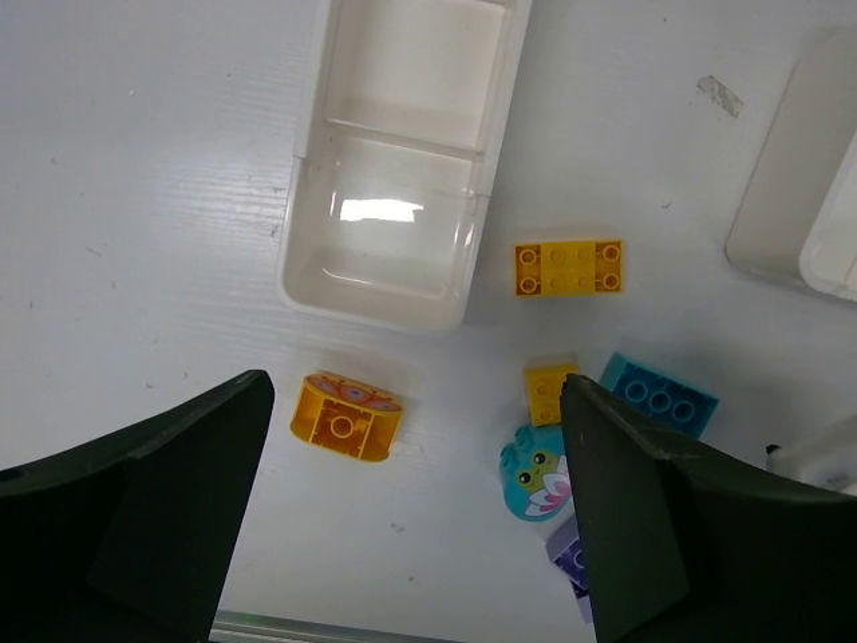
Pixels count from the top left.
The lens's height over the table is 0.323 m.
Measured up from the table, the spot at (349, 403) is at 0.040 m.
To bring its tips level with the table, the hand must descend 0.180 m.
